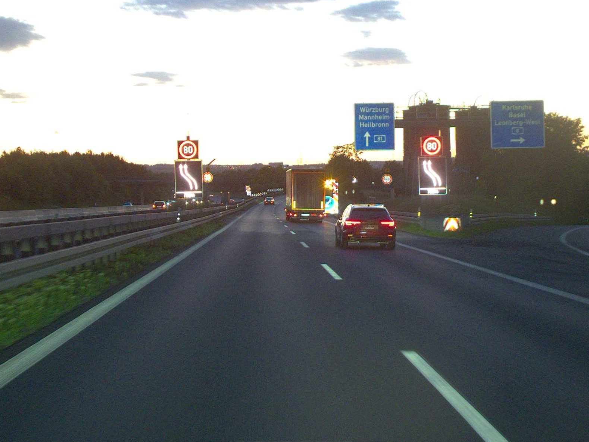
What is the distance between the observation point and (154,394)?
10.0 metres

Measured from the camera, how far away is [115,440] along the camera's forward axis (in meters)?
8.05

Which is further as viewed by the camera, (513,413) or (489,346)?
(489,346)

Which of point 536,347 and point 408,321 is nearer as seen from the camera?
point 536,347

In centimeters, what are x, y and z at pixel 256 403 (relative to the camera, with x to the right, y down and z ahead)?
(-28, 135, 954)

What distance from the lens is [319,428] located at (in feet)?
28.1

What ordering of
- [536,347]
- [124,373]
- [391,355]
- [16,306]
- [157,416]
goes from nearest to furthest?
[157,416]
[124,373]
[391,355]
[536,347]
[16,306]

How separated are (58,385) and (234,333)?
14.1 ft

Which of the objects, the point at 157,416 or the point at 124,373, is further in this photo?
the point at 124,373

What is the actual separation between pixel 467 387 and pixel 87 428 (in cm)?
333

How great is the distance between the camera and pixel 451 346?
44.7ft

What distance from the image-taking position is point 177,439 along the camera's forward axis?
820 cm

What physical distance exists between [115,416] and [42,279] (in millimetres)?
8328

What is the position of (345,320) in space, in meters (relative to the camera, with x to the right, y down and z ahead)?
(0.64, 1.24, 16.06)

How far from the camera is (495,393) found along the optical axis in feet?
33.2

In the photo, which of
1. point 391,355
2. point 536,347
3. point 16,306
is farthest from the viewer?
point 16,306

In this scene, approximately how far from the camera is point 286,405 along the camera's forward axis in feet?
31.4

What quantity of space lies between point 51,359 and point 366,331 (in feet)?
13.8

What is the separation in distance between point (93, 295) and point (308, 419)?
36.9ft

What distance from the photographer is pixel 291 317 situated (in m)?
16.5

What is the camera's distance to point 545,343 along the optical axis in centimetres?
1372

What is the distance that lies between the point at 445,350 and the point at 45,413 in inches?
204

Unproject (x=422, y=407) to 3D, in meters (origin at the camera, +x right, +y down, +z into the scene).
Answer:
(0.94, 1.35, 9.31)
